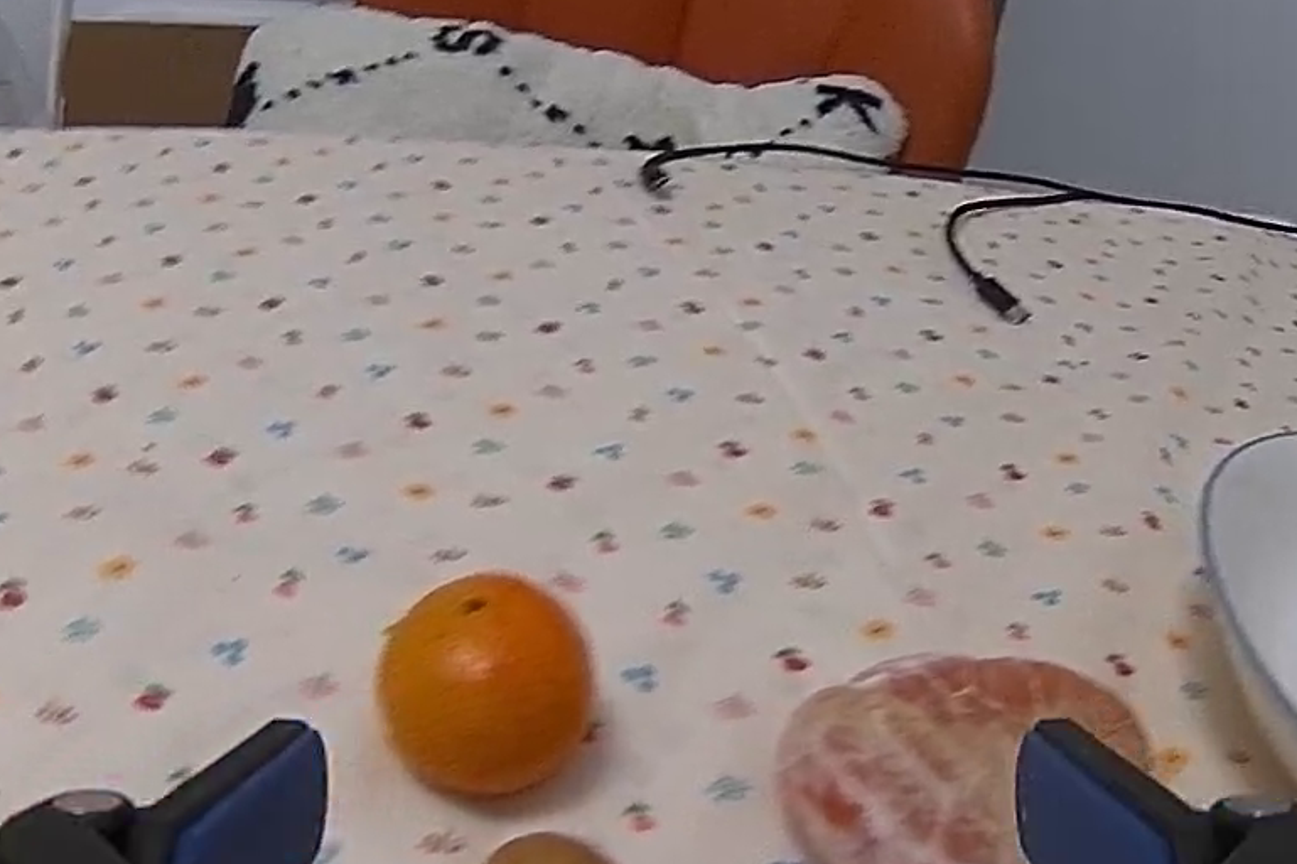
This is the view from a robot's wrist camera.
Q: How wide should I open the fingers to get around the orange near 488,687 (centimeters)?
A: 4.0 centimeters
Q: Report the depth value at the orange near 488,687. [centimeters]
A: 22.0 centimeters
